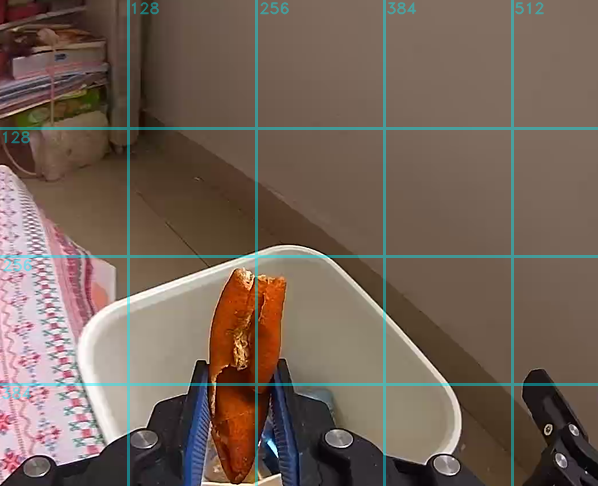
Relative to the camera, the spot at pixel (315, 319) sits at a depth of 32 cm.
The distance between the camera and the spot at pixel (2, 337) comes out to 18 cm.
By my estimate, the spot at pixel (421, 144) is 46 cm from the camera.
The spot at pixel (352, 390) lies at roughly 31 cm from the camera.
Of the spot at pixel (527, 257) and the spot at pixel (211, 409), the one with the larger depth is the spot at pixel (527, 257).
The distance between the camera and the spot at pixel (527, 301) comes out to 41 cm.
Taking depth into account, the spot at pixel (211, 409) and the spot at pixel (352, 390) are 24 cm apart.
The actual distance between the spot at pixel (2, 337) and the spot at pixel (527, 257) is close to 56 cm.
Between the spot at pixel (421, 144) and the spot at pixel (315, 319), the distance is 29 cm.
